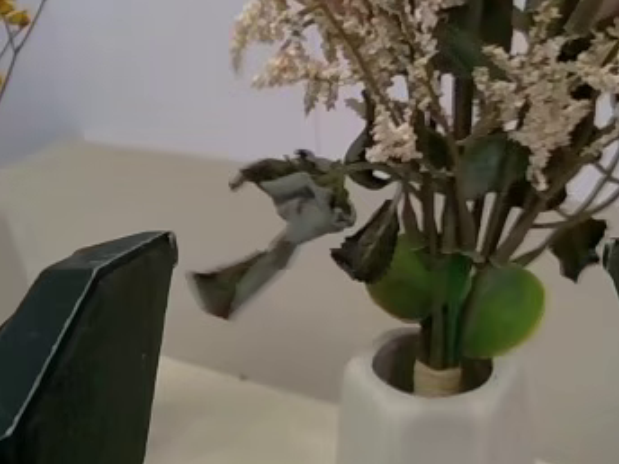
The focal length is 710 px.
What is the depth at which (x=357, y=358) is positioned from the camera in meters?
0.195

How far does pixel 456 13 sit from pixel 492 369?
9.1 cm

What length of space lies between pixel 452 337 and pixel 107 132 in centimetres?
84.4

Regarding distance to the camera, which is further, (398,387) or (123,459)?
(398,387)

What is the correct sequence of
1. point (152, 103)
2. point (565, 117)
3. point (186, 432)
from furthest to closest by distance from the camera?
point (152, 103)
point (186, 432)
point (565, 117)

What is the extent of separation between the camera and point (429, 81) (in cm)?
15.5

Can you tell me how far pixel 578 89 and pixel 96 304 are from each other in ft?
0.409

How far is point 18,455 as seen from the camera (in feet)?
0.196

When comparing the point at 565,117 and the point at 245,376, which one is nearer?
the point at 565,117

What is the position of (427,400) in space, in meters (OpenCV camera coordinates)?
(0.030, 0.042, 0.180)

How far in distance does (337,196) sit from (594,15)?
77 mm

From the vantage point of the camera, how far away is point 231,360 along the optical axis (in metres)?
0.475

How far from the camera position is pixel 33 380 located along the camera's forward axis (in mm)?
63

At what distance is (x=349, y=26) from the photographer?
16.7cm

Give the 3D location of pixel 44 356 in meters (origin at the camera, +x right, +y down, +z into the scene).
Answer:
(-0.024, 0.011, 0.066)

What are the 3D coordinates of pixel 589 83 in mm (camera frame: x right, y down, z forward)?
(62, -33, 154)

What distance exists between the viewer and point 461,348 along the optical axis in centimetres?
18.6

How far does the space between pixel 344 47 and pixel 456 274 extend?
2.44 inches

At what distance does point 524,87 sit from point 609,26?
2.3cm

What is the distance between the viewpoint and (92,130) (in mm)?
968

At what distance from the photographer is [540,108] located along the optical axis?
0.153 metres

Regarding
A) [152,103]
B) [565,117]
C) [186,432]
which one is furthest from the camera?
[152,103]

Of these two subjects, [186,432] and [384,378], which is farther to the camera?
[186,432]
